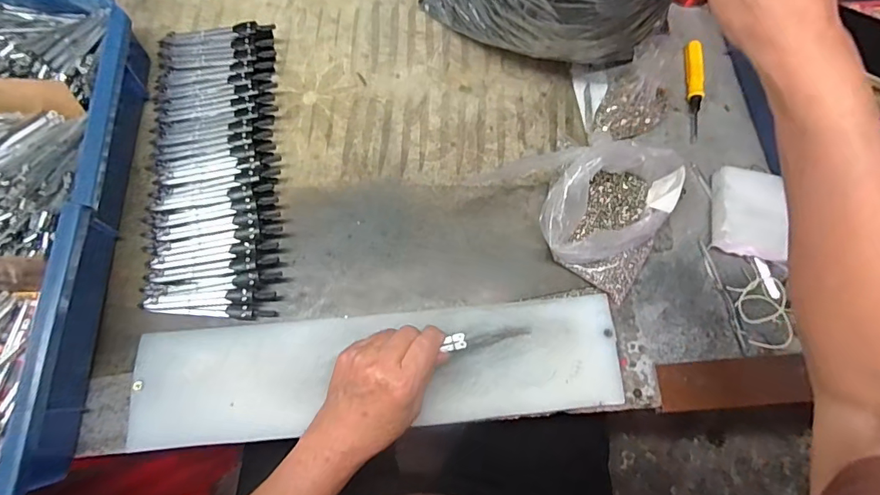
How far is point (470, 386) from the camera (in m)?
0.39
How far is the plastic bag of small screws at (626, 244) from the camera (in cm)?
42.8
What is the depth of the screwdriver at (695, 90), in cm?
48.8
